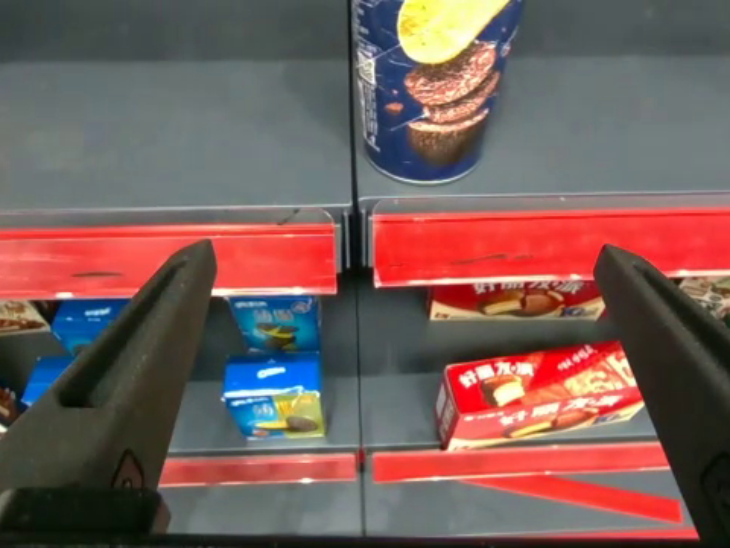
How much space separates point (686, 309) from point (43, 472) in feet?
0.365

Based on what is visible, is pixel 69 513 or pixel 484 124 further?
pixel 484 124

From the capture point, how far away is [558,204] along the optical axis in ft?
0.855

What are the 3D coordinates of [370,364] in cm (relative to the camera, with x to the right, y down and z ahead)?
(0.7, 11.0, 60.6)

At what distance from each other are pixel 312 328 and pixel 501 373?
0.674 ft

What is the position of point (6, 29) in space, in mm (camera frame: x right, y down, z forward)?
(-251, -172, 351)

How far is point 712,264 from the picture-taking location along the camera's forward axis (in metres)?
0.268

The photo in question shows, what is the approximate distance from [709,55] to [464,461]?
0.437m

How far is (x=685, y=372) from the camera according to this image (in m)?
0.088

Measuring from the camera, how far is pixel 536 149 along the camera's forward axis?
27.7 centimetres

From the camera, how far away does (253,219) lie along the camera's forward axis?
0.859 feet

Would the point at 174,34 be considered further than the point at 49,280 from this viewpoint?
Yes

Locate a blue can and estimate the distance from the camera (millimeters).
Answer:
(437, 84), 220 millimeters

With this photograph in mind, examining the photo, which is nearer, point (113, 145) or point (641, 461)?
point (113, 145)

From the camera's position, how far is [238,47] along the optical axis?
0.333 metres

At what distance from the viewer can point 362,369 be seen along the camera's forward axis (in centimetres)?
60.3

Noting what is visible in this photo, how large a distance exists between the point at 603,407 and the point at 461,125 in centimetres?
39.9

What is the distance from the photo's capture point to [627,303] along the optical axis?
109mm
